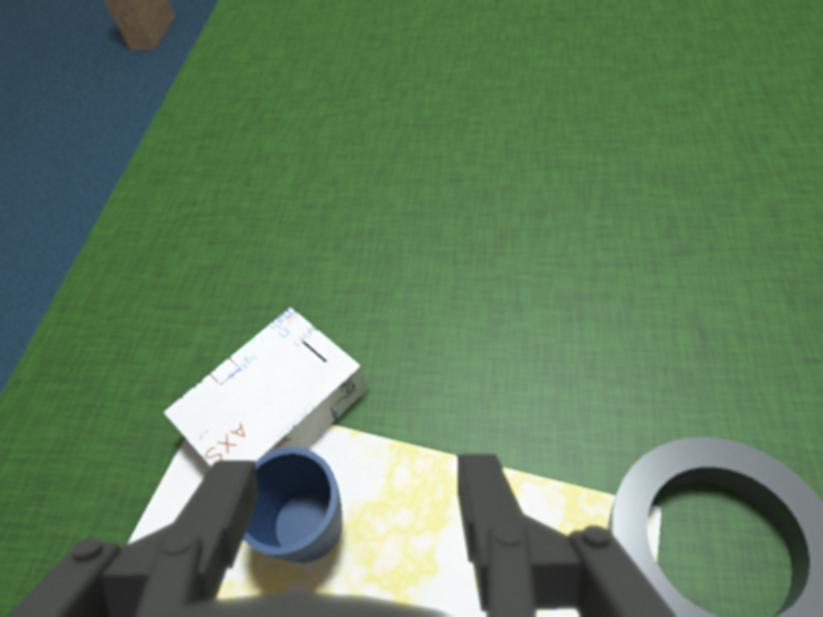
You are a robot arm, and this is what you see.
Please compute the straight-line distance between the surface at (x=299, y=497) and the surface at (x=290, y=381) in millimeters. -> 70
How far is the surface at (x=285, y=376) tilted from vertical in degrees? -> 90
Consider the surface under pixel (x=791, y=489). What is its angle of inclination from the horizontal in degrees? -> 0
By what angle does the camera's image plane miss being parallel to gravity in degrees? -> 54
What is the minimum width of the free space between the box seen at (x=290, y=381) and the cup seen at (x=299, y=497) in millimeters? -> 11
